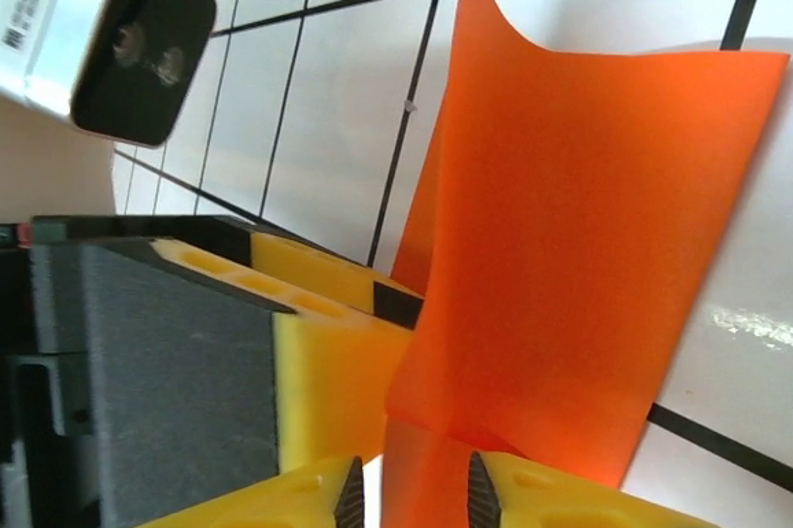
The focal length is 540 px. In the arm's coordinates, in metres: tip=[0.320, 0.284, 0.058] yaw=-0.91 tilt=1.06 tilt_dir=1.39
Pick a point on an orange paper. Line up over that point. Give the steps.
Orange paper: pixel (590, 177)
Going straight down, the gripper lands at: (572, 464)
Error right in the image ≈ 0.014 m
Error up in the image ≈ 0.062 m
Image right, in the arm's axes = (cos(yaw), sin(yaw)) = (cos(-0.91), sin(-0.91)) = (0.614, -0.790)
Image up, in the arm's axes = (-sin(yaw), cos(yaw)) = (0.790, 0.614)
Move = error right · image right + error up · image up = 0.014 · (0.614, -0.790) + 0.062 · (0.790, 0.614) = (0.058, 0.027) m
Target = tip + move = (0.320, 0.284) + (0.058, 0.027) = (0.378, 0.311) m
Distance to move = √(0.058² + 0.027²) = 0.064 m
Lined up to begin with (within 0.02 m)? 0.064 ≥ 0.02, so no
